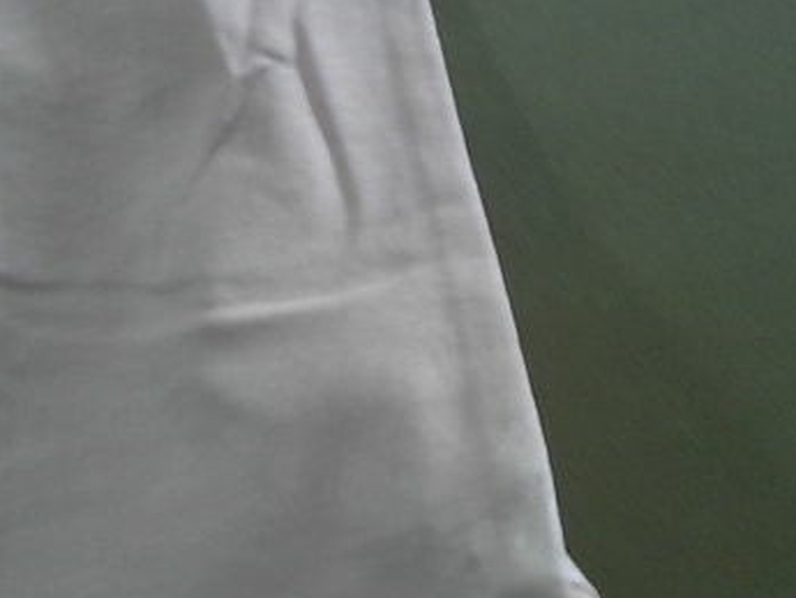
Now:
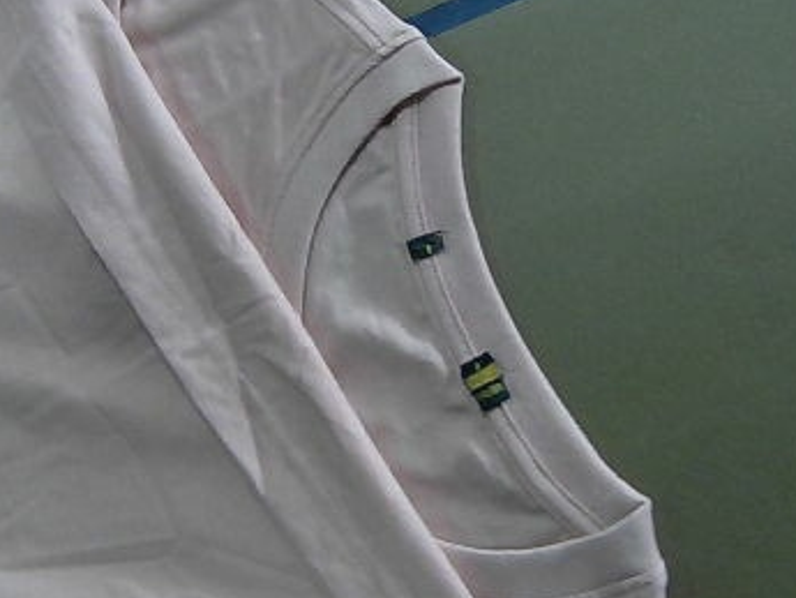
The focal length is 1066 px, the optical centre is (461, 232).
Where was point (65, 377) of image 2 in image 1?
out of view
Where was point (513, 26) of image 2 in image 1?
out of view
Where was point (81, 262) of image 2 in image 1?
out of view
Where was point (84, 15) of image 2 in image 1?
out of view
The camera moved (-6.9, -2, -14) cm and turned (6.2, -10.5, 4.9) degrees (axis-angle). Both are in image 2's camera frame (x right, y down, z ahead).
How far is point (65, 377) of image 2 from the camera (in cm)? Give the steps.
In image 1: out of view, so can't triangulate
Estimated depth ≈ 39.0 cm
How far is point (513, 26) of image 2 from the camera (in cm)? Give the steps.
In image 1: out of view, so can't triangulate
Estimated depth ≈ 36.7 cm
